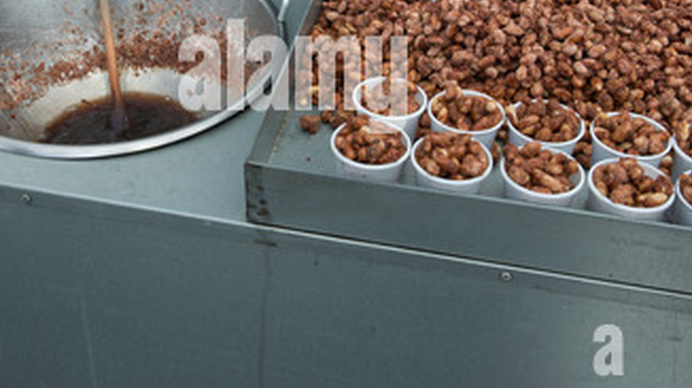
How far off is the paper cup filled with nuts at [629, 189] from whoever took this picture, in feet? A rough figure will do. 4
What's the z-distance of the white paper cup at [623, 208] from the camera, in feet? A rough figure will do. 4
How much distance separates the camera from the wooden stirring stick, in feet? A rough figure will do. 5
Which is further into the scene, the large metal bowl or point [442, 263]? large metal bowl
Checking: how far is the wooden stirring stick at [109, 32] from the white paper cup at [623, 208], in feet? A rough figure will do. 2
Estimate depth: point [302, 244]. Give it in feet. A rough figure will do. 4
